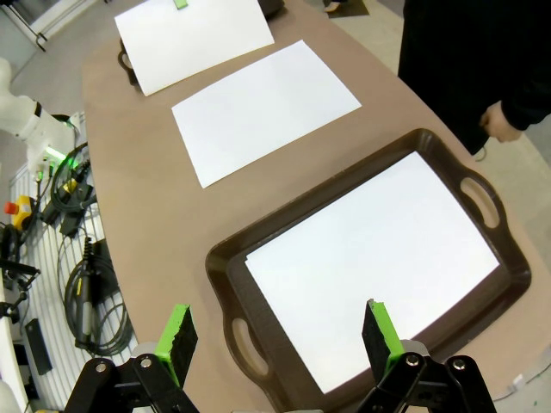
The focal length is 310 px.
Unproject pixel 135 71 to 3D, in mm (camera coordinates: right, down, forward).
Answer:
(-304, -309, 571)

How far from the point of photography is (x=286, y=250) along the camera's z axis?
42.6 centimetres

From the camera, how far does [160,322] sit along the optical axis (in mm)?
434

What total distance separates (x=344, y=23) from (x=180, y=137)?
1.73m

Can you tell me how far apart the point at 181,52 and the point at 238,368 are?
59.8 cm

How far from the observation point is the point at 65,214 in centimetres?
72.8

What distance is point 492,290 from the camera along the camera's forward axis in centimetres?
34.7

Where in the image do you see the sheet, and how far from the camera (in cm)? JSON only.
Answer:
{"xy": [370, 268], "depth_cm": 39.4}

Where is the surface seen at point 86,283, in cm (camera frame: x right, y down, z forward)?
(-42.8, 15.3, 59.7)

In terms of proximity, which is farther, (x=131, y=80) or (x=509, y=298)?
(x=131, y=80)

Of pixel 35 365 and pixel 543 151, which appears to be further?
pixel 543 151

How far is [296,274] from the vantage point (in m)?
0.41

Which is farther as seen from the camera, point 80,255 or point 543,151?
point 543,151

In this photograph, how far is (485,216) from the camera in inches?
14.96

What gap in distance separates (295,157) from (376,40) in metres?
1.62

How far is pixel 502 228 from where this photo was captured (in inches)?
13.92

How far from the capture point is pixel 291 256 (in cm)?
42.1

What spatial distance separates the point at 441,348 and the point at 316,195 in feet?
0.88
